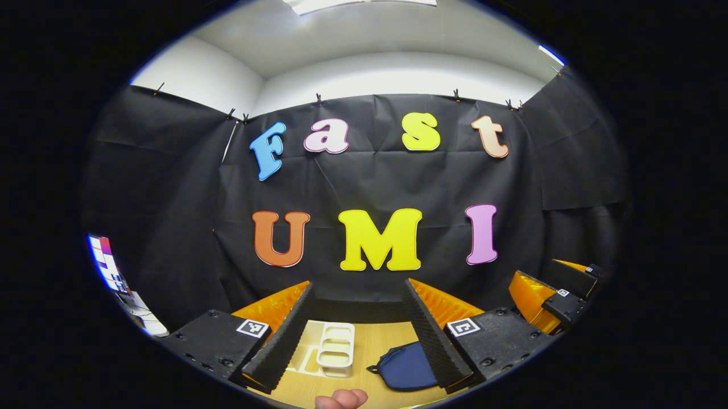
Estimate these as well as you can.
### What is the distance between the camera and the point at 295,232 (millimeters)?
763 millimetres

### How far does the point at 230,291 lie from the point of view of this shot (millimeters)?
719 millimetres

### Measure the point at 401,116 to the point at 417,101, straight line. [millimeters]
171 millimetres

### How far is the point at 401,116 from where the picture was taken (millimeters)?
771 millimetres

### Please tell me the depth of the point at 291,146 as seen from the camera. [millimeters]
840 millimetres

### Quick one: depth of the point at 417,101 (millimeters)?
780 millimetres

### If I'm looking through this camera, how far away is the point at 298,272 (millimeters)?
739 millimetres

